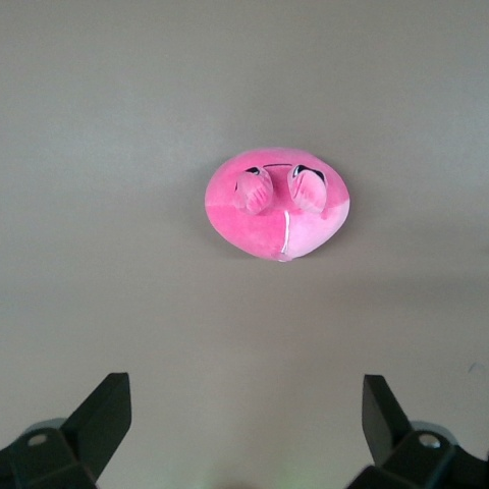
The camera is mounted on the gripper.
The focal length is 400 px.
Ignoring sideways offset, the pink toy at 276,202 is ahead of the fingertips along the approach axis by three hundred eight millimetres.
In the end effector frame, the vertical misalignment between the approach axis and the pink toy at 276,202 is ninety millimetres up.
The side-to-side move that centers the gripper on the pink toy at 276,202 is sixteen millimetres to the right.
